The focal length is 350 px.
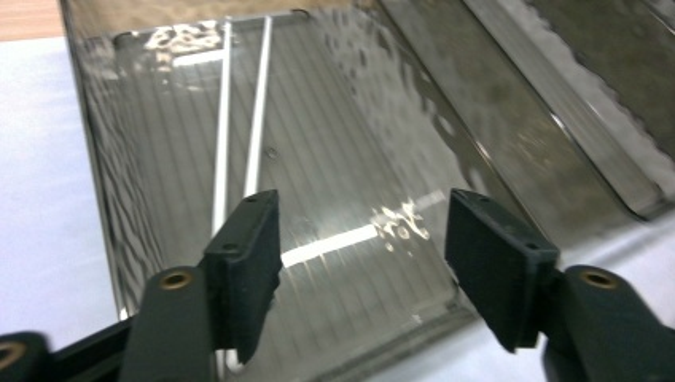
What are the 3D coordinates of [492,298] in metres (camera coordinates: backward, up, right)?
(-0.081, -0.025, 0.037)

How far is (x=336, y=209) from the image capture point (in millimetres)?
213

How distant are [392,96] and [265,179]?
9.2 cm

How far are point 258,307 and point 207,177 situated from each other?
14.7cm

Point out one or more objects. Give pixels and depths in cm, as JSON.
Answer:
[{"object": "white chopsticks", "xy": [257, 136], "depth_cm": 22.4}]

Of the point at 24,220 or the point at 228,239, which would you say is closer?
the point at 228,239

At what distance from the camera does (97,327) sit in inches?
6.47

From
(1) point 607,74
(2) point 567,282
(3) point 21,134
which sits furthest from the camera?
(1) point 607,74

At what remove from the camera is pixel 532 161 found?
0.19m

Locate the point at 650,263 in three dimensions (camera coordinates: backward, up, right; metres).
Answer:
(-0.238, -0.050, 0.217)

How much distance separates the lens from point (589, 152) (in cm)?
27.4

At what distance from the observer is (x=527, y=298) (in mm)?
71

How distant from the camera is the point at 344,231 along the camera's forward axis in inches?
8.14

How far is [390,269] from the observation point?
0.20 meters

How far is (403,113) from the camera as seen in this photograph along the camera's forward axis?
0.20 m

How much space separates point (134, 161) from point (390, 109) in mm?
150

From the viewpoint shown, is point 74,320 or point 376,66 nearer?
point 74,320

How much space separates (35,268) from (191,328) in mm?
174
